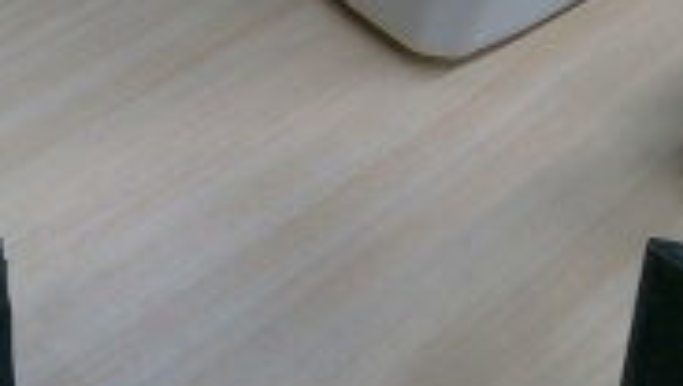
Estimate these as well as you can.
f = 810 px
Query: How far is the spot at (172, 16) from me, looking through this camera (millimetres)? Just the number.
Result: 186
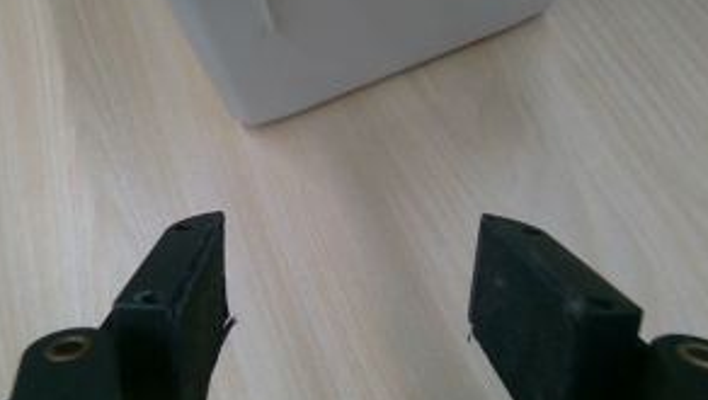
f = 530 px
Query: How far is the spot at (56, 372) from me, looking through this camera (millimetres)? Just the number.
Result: 59
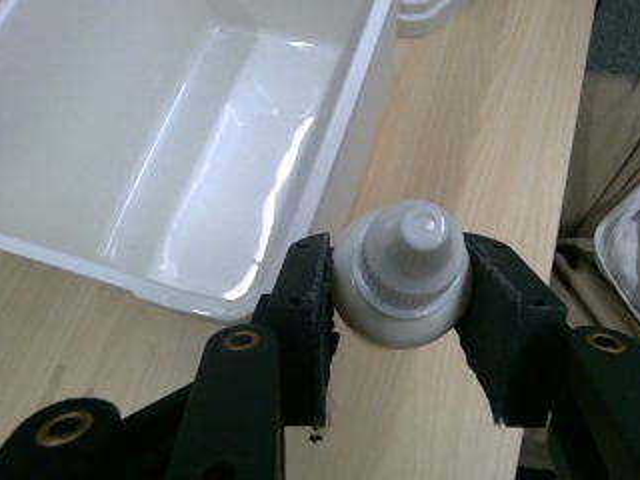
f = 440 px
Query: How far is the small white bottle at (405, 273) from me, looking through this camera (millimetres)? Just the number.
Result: 80
